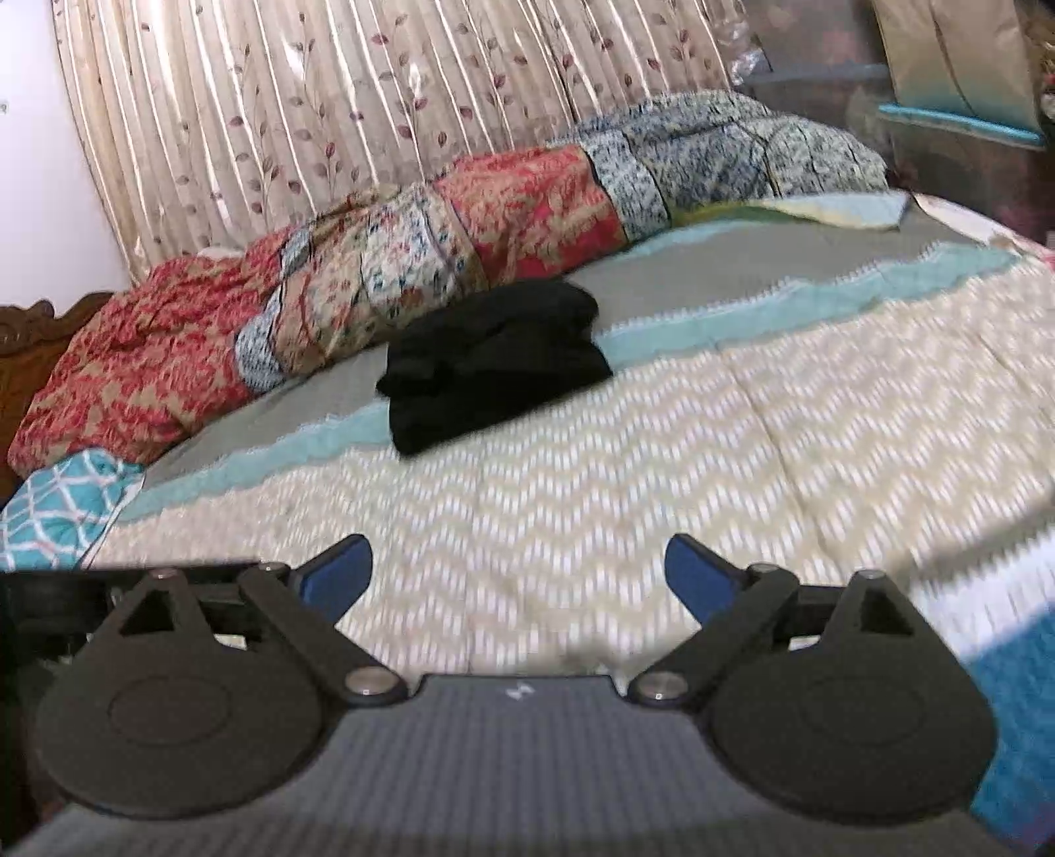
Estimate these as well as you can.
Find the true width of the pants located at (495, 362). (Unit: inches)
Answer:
Something like 8.6 in.
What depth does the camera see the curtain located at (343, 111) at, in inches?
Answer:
I'd say 41.0 in.
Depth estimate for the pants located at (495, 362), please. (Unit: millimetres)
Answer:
Looks like 419 mm.
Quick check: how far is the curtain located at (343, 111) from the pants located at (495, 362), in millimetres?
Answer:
Estimated: 1083 mm.
